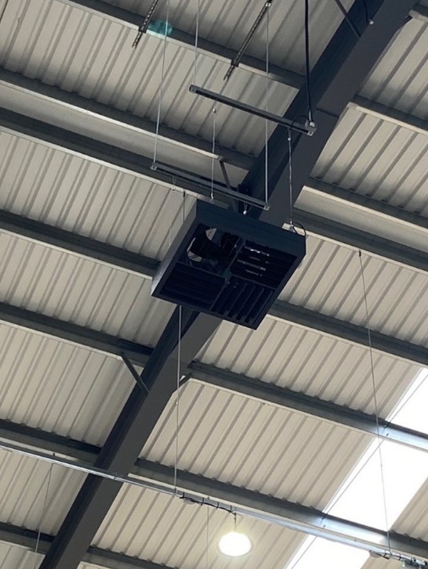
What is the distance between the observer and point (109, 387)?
14.7m

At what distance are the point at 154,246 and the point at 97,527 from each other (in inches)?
176

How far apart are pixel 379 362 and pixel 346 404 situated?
3.01 ft

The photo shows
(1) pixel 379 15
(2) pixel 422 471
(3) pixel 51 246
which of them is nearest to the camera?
(1) pixel 379 15

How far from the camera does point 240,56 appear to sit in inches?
472

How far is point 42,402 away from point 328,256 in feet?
15.4

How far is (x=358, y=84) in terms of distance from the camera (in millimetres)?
11483

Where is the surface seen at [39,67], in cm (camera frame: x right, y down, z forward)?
(-214, -267, 1226)

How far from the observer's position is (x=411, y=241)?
45.4 feet

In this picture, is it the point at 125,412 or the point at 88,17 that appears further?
the point at 125,412

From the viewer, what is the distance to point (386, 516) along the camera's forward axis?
52.3 feet

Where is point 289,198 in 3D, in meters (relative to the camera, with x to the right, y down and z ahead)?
(0.91, -1.04, 12.03)

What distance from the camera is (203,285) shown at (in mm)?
9867

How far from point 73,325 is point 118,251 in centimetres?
136

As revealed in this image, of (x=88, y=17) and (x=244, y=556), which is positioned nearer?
(x=88, y=17)

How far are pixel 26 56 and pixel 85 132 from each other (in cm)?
121

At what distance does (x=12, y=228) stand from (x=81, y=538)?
4.96 metres

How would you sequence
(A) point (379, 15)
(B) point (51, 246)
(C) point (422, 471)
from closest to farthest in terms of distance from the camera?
(A) point (379, 15)
(B) point (51, 246)
(C) point (422, 471)

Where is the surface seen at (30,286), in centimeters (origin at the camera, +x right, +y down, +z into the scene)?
(-254, 3, 1383)

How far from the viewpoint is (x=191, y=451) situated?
15.4m

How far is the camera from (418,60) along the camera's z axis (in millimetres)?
12325

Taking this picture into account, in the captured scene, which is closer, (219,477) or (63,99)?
(63,99)

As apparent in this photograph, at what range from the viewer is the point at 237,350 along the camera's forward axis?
576 inches
